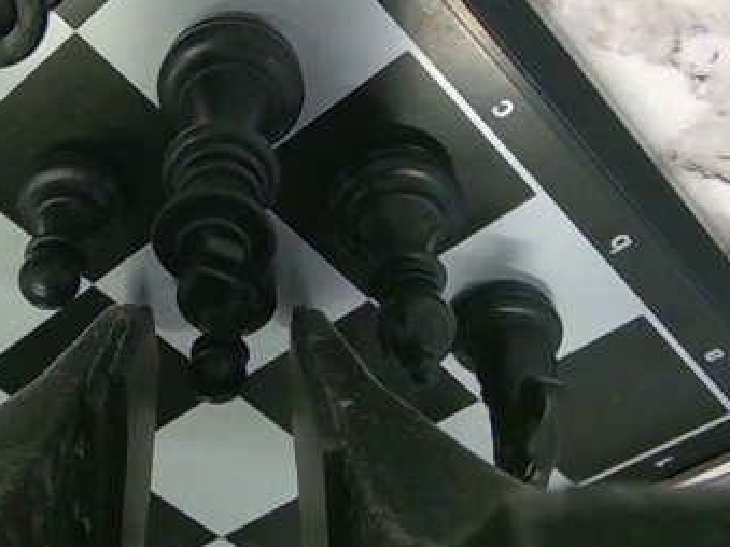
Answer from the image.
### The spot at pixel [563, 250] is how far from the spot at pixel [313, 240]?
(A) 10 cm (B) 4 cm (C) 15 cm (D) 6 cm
(B) 4 cm

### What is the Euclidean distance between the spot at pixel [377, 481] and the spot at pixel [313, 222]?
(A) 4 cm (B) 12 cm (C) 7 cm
(C) 7 cm

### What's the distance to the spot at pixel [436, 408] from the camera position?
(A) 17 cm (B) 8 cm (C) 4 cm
(A) 17 cm

